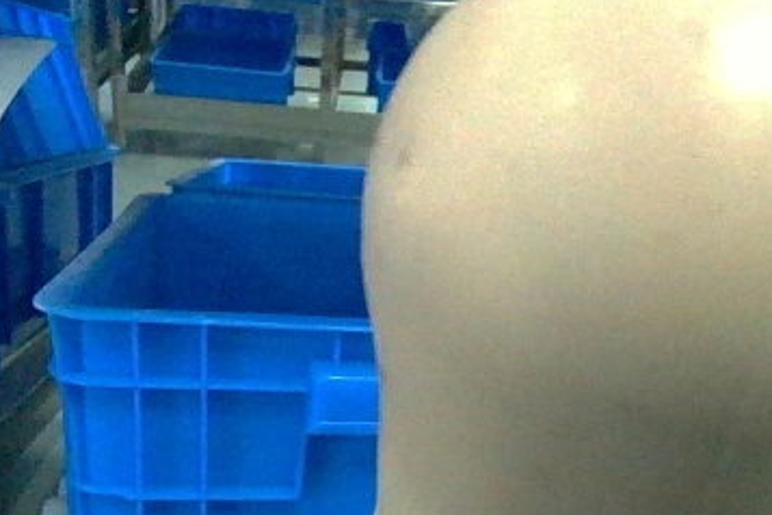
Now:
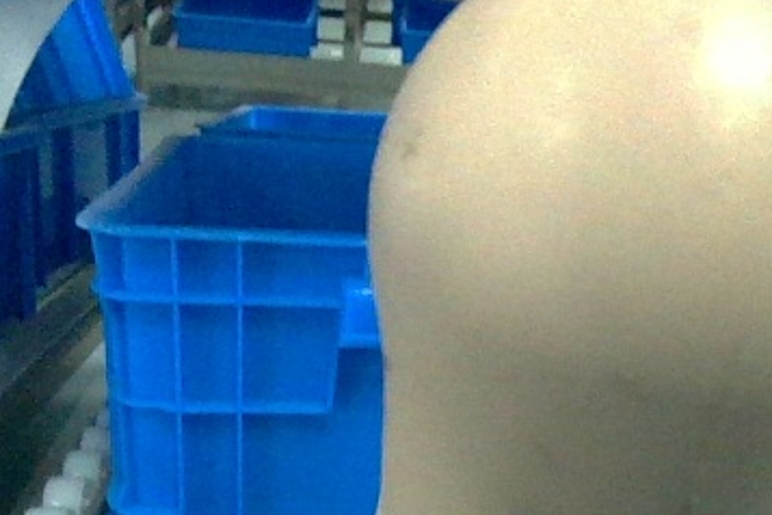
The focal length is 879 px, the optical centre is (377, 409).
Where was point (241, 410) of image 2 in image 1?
[204, 497]
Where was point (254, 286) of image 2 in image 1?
[218, 370]
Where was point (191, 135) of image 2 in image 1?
[162, 193]
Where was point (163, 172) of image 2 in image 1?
[130, 238]
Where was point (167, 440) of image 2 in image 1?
out of view
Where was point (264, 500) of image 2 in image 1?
out of view
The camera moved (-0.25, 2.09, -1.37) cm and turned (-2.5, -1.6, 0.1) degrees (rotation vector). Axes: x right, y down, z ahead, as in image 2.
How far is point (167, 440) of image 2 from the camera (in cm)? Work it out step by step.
Same point in image 1: out of view, so can't triangulate
Estimated depth ≈ 40.5 cm
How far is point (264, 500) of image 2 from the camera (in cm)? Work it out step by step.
Same point in image 1: out of view, so can't triangulate
Estimated depth ≈ 41.1 cm
